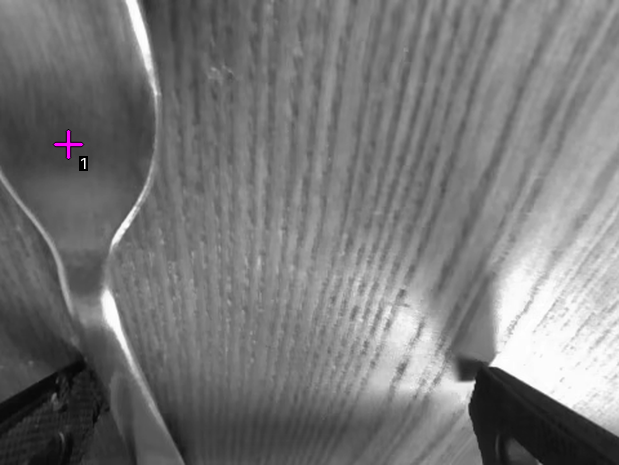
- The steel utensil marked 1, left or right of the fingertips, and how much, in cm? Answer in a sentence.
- I'd say 3.0 centimeters to the left.
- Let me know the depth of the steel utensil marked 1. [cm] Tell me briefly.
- About 6.0 centimeters from the camera.
